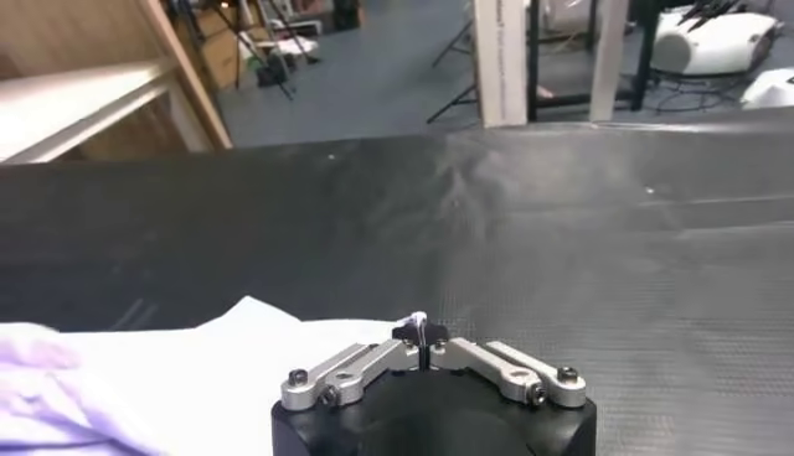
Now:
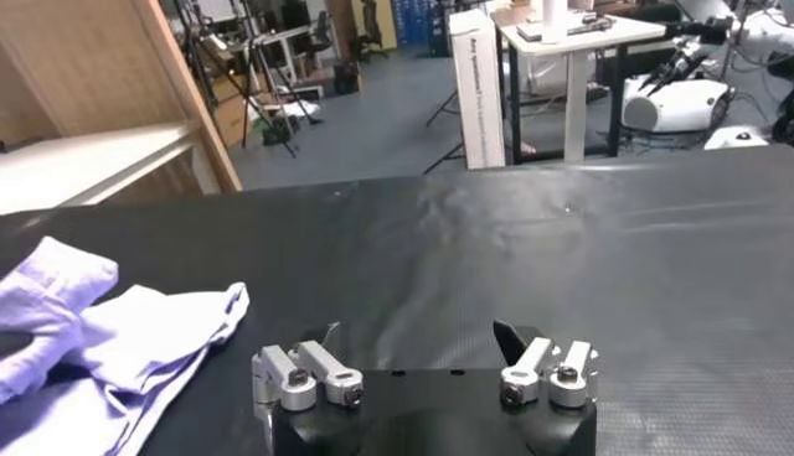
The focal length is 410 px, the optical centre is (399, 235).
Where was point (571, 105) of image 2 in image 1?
[604, 43]
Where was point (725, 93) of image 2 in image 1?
[770, 29]
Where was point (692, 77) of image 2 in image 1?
[734, 10]
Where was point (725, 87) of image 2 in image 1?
[771, 21]
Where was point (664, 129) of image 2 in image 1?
[696, 71]
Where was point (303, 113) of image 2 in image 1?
[300, 51]
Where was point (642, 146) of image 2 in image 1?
[670, 91]
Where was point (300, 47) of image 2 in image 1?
out of view
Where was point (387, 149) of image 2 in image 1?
[391, 92]
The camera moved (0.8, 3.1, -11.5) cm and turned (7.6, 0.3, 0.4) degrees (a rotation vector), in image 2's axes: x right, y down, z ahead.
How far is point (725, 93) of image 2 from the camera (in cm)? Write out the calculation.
In image 1: (770, 29)
Lens distortion: small
With the camera's turn undone = (770, 29) rotated by (-7.6, -0.3, -0.4) degrees = (745, 92)
Shift in x = 745 - 725 = 20 px
Pixels from centre = 745 - 399 = 346 px
Depth = (focal length × move right - pixels from centre × move ahead) / shift = (410 × 0.8 - 346 × (-11.5)) / 20 = (328 - (-3979)) / 20 = 4307 / 20 = 215.3 cm
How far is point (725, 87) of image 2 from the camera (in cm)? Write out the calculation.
In image 1: (771, 21)
Lens distortion: small
With the camera's turn undone = (771, 21) rotated by (-7.6, -0.3, -0.4) degrees = (745, 84)
Shift in x = 745 - 725 = 20 px
Pixels from centre = 745 - 399 = 346 px
Depth = (focal length × move right - pixels from centre × move ahead) / shift = (410 × 0.8 - 346 × (-11.5)) / 20 = (328 - (-3979)) / 20 = 4307 / 20 = 215.3 cm
